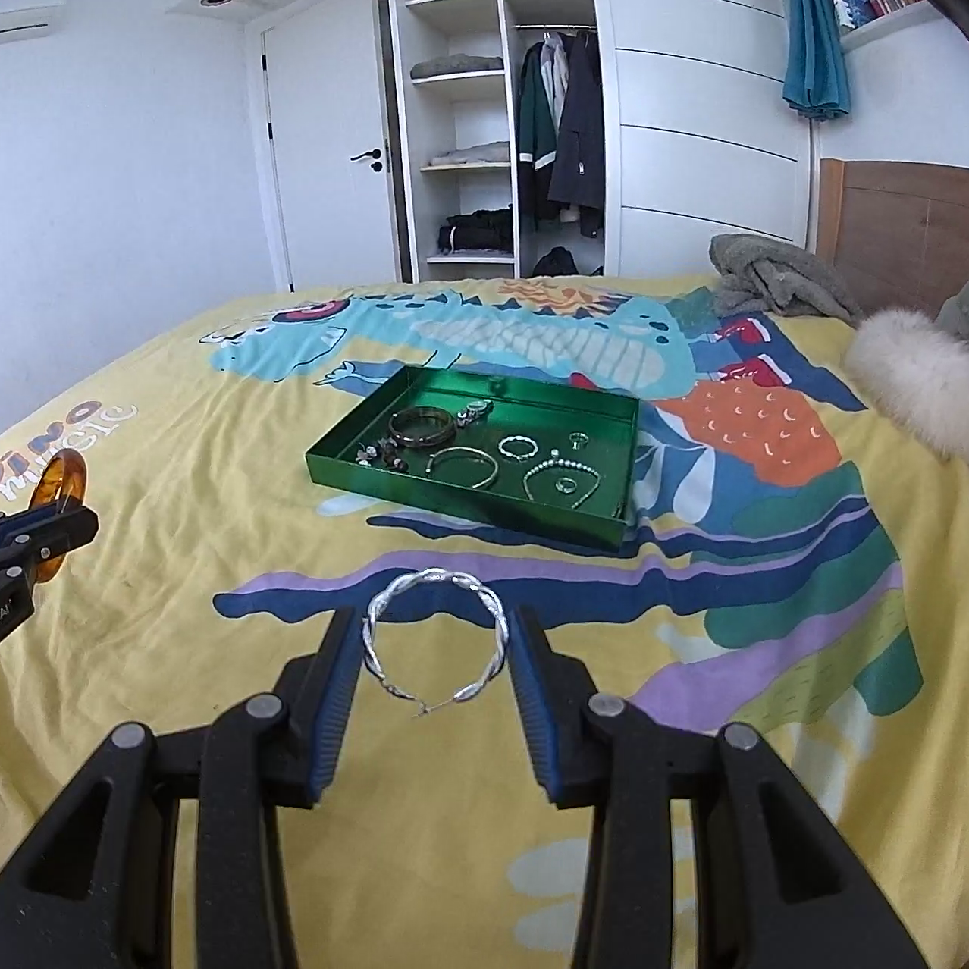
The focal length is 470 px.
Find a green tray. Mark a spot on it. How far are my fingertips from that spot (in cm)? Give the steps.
Where the fingertips would meet: at (440, 622), depth ~ 12.9 cm
Green tray: at (537, 409), depth ~ 53.1 cm
Forward = object depth - fingertip depth = 53.1 - 12.9 = 40.2 cm
Right of the fingertips ~ 11.7 cm
Down from the fingertips ~ -13.6 cm
Total distance = sqrt(forward**2 + right**2 + down**2) = sqrt(40.2**2 + 11.7**2 + (-13.6)**2) = 44.0 cm
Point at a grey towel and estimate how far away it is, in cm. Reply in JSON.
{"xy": [764, 275], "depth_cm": 60.5}
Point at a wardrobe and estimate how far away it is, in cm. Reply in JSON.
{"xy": [709, 152], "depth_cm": 98.9}
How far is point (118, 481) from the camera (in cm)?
49.1
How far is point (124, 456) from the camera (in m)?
0.54
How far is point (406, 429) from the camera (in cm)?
50.9
